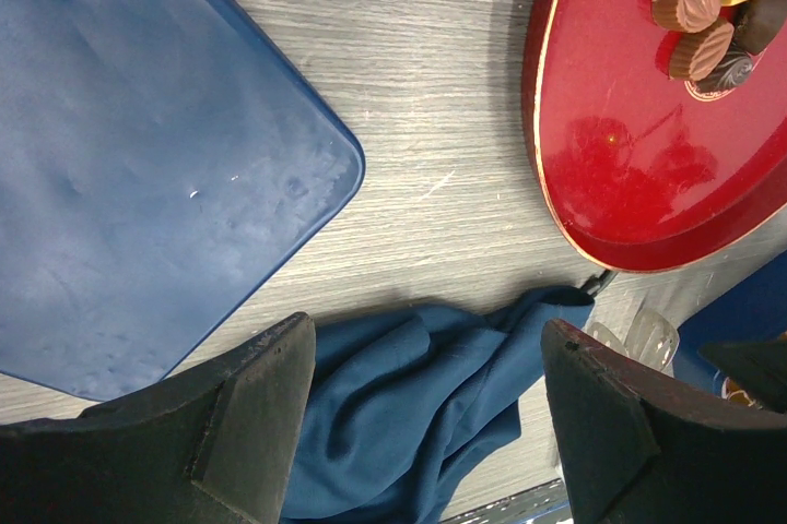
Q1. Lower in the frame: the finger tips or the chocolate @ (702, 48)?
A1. The finger tips.

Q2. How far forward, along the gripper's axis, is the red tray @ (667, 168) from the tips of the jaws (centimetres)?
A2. Approximately 17.5 cm.

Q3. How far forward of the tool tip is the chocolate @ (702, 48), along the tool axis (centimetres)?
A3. Approximately 17.2 cm.

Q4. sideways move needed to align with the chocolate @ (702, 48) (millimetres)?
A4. Right by 149 mm.

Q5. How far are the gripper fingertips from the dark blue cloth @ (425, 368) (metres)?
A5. Approximately 0.144 m.

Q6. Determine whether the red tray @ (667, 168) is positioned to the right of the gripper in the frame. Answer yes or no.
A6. Yes.

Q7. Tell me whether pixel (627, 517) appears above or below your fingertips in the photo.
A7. Below.

